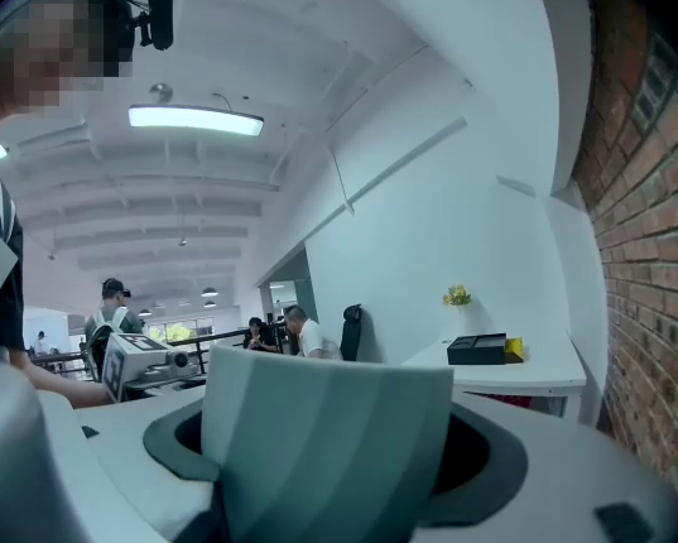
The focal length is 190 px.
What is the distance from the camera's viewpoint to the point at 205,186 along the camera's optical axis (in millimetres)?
2507

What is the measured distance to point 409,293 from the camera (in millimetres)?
1429

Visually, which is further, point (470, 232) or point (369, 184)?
point (369, 184)

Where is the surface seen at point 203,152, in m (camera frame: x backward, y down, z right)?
(-1.926, -1.578, -1.705)

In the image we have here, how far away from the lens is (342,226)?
78.50 inches

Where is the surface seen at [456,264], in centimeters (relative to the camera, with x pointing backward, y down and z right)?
(-113.9, -5.4, 76.2)

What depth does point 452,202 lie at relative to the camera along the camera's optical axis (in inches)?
44.34

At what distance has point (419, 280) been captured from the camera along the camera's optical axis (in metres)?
1.355

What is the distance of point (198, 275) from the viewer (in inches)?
170.56

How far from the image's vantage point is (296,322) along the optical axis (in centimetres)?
161.6

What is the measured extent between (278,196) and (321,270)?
1720 mm

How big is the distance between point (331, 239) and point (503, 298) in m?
1.709

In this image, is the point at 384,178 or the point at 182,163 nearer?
the point at 384,178

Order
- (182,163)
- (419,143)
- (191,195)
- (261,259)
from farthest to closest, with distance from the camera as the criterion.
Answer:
(261,259) > (191,195) > (182,163) > (419,143)

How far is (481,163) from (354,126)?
4.169 feet

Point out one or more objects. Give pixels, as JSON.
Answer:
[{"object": "cup", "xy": [323, 467]}]

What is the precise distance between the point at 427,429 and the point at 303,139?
9.494 ft

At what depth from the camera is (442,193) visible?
1.173 m
